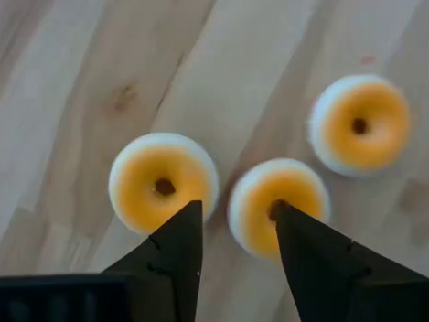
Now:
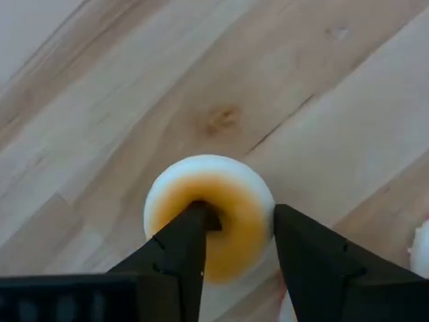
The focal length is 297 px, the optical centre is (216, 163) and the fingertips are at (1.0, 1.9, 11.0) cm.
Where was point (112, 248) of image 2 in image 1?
[80, 232]
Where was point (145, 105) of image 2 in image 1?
[60, 106]
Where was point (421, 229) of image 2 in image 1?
[309, 119]
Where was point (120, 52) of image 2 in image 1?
[22, 70]
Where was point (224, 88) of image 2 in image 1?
[115, 70]
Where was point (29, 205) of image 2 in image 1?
out of view
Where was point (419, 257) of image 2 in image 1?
[311, 139]
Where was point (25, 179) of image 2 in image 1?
out of view
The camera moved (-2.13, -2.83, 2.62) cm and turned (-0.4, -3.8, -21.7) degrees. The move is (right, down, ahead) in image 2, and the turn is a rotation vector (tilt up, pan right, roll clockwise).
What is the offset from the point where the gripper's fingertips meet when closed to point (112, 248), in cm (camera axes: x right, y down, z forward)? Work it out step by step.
Same point in image 1: (80, 232)
Lens distortion: small
With the camera's turn undone = (80, 232) rotated by (0.4, 3.8, 21.7) degrees = (88, 178)
Shift in y = 178 - 248 = -70 px
Pixels from centre = 178 - 163 = 15 px
Depth = (focal length * move down - pixels from centre * move ahead) / shift = (297 * (-2.83) - 15 * 2.62) / (-70) = (-840.51 - 39.3) / (-70) = -879.81 / (-70) = 12.6 cm
Right of the camera = (x - centre x) * depth / focal length = (112 - 216) * 12.6 / 297 = -4.4 cm
Down from the camera = (y - centre y) * depth / focal length = (248 - 163) * 12.6 / 297 = 3.6 cm
From the fingertips = (right, down, depth) - fingertips = (-4.4, 3.6, 12.6) - (1.0, 1.9, 11.0) = (-5.4, 1.7, 1.6) cm
Between the fingers? no
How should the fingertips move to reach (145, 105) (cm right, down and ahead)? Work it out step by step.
Same point in image 1: (60, 106)
Lens distortion: small
With the camera's turn undone = (60, 106) rotated by (0.4, 3.8, 21.7) degrees = (115, 57)
Shift in y = 57 - 105 = -48 px
Pixels from centre = 57 - 163 = -106 px
Depth = (focal length * move down - pixels from centre * move ahead) / shift = (297 * (-2.83) - (-106) * 2.62) / (-48) = (-840.51 - (-277.72)) / (-48) = -562.79 / (-48) = 11.7 cm
Right of the camera = (x - centre x) * depth / focal length = (145 - 216) * 11.7 / 297 = -2.8 cm
Down from the camera = (y - centre y) * depth / focal length = (105 - 163) * 11.7 / 297 = -2.3 cm
From the fingertips = (right, down, depth) - fingertips = (-2.8, -2.3, 11.7) - (1.0, 1.9, 11.0) = (-3.8, -4.2, 0.7) cm
Between the fingers? no
